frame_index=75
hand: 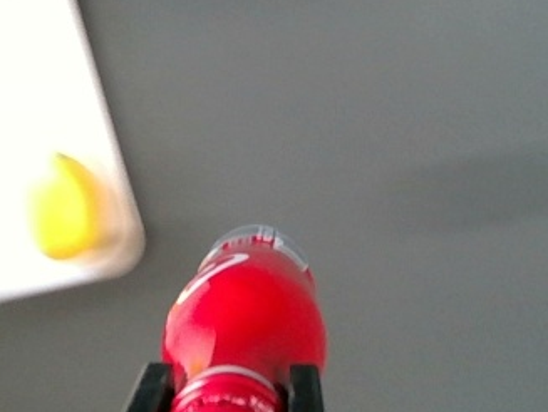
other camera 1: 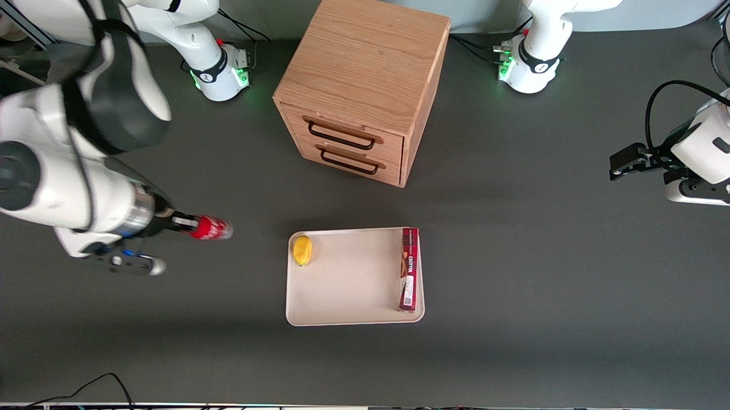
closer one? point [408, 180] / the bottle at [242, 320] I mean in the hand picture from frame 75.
the bottle at [242, 320]
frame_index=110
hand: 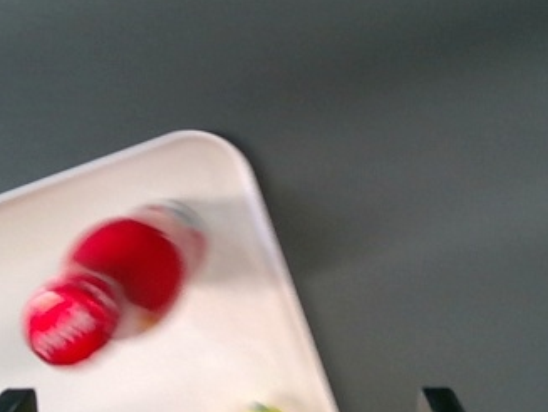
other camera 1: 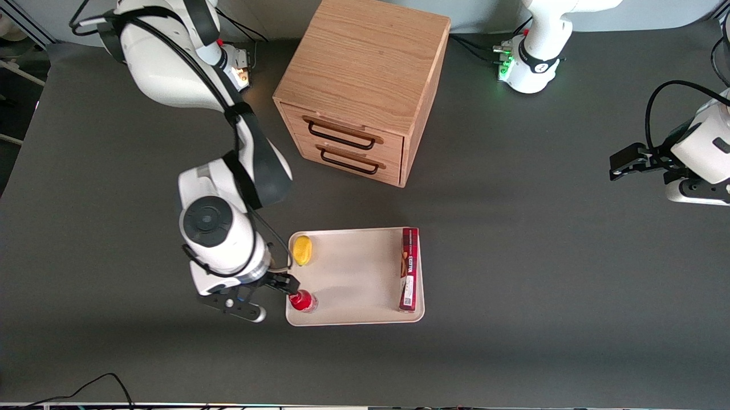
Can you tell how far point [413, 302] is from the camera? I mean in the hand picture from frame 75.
around 52 centimeters
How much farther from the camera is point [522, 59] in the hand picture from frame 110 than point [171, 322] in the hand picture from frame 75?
21 centimeters
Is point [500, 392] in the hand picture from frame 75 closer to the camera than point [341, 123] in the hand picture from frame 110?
no
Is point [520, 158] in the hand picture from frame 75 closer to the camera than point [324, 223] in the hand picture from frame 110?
no
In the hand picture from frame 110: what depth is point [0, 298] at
around 38 centimeters
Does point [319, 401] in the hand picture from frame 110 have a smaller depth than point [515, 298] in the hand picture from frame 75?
yes
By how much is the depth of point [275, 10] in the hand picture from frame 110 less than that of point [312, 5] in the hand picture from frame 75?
8 centimeters
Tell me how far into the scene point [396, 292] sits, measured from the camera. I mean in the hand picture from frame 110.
around 38 centimeters
